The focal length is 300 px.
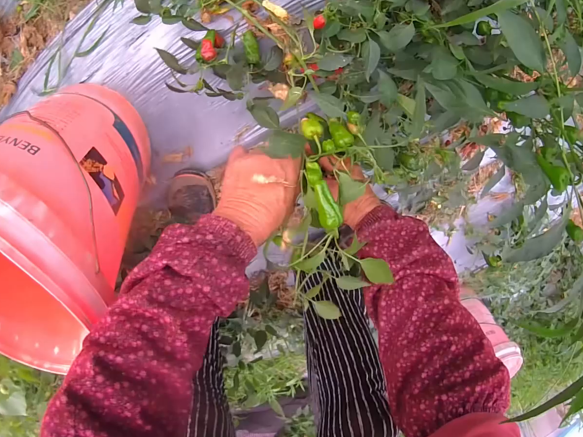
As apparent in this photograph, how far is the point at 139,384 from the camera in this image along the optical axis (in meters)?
0.16

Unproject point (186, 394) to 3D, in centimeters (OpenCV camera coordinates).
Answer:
(-7.9, 13.5, 19.0)

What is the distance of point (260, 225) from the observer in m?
0.28

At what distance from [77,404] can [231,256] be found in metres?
0.17

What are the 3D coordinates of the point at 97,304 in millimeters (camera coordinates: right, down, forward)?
(-172, 77, 218)

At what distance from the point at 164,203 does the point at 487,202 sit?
2.569 ft

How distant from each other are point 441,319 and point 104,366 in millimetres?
283

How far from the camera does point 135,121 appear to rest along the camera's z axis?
423mm

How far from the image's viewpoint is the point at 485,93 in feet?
1.12

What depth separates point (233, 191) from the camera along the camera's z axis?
0.29 meters

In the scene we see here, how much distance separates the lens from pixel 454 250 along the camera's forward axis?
2.411 feet

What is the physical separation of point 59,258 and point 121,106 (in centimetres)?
31.3

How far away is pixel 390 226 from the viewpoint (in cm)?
31.2

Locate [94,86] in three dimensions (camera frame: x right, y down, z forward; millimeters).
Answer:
(-321, -220, 379)

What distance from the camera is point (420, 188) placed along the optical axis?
1.981 feet

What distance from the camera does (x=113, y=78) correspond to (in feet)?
1.28
